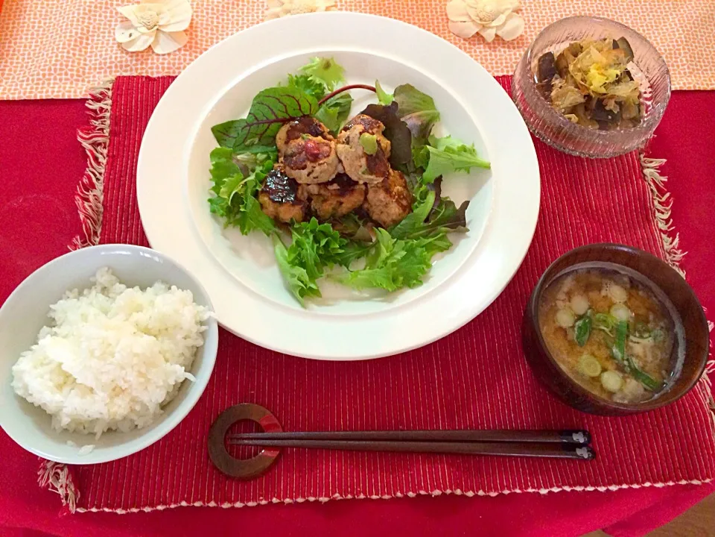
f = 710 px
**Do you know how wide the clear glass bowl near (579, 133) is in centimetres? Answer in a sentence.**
From the image, the width of the clear glass bowl near (579, 133) is estimated at 9.9 centimeters.

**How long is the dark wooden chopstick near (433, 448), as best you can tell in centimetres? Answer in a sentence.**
The longest measurement of the dark wooden chopstick near (433, 448) is around 21.3 centimeters.

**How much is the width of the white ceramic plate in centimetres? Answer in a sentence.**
The span of the white ceramic plate from edge to edge is 25.7 centimeters.

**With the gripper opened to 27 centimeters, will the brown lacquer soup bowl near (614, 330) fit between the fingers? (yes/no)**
Yes

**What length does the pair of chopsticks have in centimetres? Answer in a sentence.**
A ruler laid along the pair of chopsticks would read about 21.3 centimeters.

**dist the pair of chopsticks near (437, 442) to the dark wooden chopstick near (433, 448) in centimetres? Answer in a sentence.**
The pair of chopsticks near (437, 442) and the dark wooden chopstick near (433, 448) are 0.4 centimeters apart.

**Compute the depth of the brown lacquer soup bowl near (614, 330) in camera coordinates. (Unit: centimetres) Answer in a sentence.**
The estimated depth of the brown lacquer soup bowl near (614, 330) from the camera is 42.2 centimeters.

